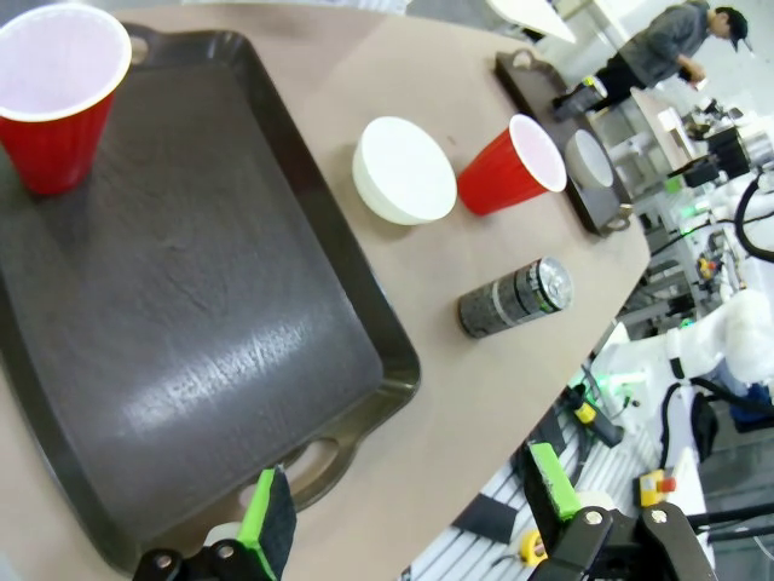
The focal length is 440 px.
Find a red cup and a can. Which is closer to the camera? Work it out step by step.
Red cup: at (520, 166), depth ≈ 43.3 cm
Can: at (536, 291), depth ≈ 36.8 cm
Compare the depths: 36.8 < 43.3
Answer: can
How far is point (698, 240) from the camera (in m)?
2.079
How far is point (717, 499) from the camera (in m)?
2.752
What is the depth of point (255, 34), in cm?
40.7
